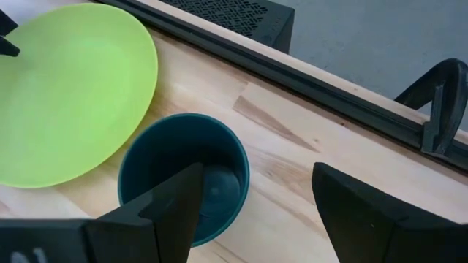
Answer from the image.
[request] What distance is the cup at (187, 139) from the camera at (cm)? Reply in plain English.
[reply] 19.1 cm.
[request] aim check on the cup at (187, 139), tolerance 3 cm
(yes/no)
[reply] No
